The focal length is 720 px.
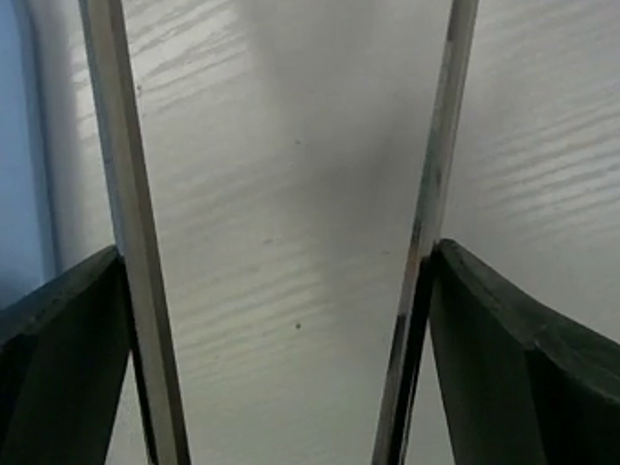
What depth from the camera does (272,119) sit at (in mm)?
207

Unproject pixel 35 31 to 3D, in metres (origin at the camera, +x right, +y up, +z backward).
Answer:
(-0.082, 0.060, -0.209)

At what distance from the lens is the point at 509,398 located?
96mm

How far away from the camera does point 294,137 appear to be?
8.19 inches

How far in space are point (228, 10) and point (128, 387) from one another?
124mm

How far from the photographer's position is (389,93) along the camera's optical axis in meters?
0.20

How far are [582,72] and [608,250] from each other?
0.168ft

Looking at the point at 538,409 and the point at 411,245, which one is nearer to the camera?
the point at 538,409

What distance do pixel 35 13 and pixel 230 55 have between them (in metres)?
0.06

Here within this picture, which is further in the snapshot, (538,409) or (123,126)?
(123,126)

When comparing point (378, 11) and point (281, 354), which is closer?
point (378, 11)

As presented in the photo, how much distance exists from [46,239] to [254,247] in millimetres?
65

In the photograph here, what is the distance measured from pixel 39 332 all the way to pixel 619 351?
0.08 meters

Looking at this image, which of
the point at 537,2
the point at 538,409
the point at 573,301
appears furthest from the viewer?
the point at 573,301

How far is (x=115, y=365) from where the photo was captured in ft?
0.45

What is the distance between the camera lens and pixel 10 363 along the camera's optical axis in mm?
91

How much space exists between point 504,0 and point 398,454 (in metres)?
0.14

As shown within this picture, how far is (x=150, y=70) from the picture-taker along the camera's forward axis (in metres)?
0.21

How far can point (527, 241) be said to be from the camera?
0.21 m

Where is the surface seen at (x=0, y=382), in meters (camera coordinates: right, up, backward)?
(-0.037, -0.018, -0.088)

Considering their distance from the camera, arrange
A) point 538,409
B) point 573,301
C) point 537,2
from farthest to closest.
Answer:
1. point 573,301
2. point 537,2
3. point 538,409

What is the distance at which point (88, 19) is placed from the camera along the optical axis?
0.21 metres

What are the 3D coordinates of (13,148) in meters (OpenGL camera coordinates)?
(-0.091, 0.026, -0.218)
